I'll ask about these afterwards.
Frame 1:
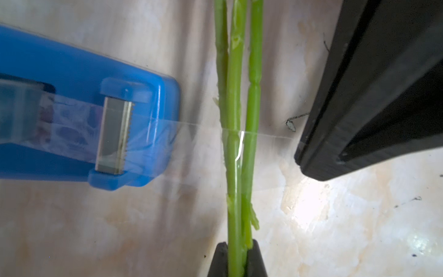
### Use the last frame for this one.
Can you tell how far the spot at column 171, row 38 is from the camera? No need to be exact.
11 centimeters

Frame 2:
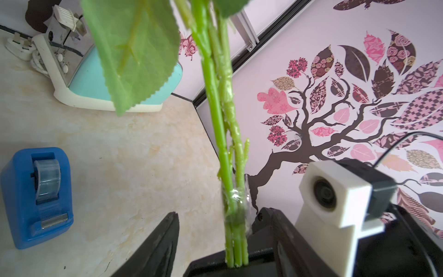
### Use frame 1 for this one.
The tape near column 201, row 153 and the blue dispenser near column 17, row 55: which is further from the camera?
The tape

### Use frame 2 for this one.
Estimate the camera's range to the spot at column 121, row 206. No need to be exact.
32 centimeters

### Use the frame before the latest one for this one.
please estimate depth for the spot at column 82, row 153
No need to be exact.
8 centimeters

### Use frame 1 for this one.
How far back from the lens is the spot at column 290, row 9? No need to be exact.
11 centimeters

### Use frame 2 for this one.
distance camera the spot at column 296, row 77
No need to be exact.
67 centimeters

